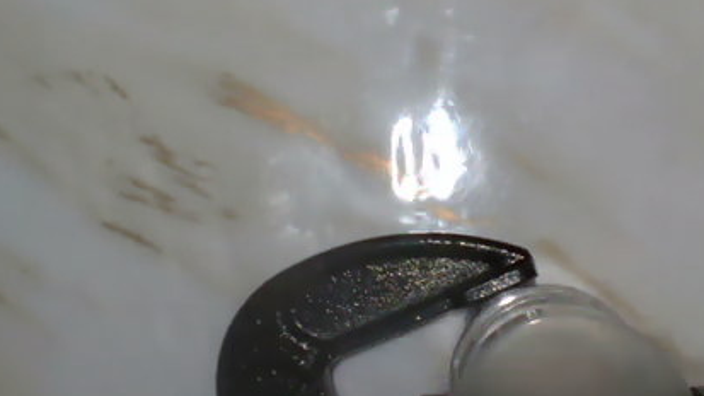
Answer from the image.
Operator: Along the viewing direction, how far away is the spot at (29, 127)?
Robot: 34.7 cm
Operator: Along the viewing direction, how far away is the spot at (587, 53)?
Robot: 32.0 cm
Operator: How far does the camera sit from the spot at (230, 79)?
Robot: 33.8 cm
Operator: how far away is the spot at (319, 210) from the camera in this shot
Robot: 33.0 cm
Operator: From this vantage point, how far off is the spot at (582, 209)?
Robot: 31.6 cm
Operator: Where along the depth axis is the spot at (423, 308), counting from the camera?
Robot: 30.8 cm
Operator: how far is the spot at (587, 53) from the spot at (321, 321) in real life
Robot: 15.8 cm
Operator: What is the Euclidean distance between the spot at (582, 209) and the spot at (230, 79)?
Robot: 15.9 cm
